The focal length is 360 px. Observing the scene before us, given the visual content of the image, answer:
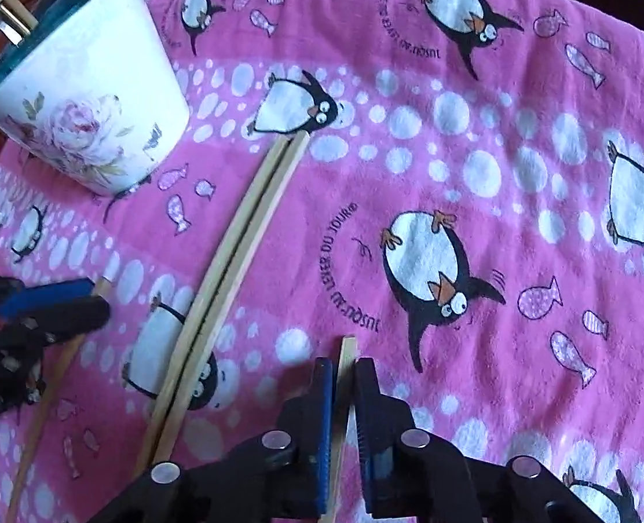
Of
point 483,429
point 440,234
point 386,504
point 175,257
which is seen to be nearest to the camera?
point 386,504

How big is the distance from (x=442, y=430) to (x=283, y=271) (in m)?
0.087

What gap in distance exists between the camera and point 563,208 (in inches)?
5.03

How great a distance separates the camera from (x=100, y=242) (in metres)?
0.182

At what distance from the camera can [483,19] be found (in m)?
0.138

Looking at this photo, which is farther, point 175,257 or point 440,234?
point 175,257

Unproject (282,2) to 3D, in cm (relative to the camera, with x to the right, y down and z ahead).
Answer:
(-2.7, -16.7, 18.5)

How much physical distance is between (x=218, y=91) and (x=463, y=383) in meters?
0.219

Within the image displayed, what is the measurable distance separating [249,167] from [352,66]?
0.265 feet

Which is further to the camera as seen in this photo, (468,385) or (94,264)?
(94,264)

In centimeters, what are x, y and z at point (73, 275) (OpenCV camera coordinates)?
(-14.9, 0.7, 17.7)

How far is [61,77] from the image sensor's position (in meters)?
0.116

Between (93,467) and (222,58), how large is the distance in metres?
0.257

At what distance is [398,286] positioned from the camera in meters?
0.133

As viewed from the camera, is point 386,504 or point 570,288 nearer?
point 386,504

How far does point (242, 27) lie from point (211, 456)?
24.8 centimetres

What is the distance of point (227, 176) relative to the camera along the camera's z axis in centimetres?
17.7

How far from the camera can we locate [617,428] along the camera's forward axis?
3.43 inches

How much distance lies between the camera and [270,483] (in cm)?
6.8

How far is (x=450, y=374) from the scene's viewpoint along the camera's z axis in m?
0.115

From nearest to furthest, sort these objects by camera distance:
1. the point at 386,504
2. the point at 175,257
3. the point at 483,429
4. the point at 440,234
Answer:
the point at 386,504, the point at 483,429, the point at 440,234, the point at 175,257

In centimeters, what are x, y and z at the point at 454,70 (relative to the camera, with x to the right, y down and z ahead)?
(6.6, -9.7, 15.4)

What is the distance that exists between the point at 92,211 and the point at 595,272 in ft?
0.910
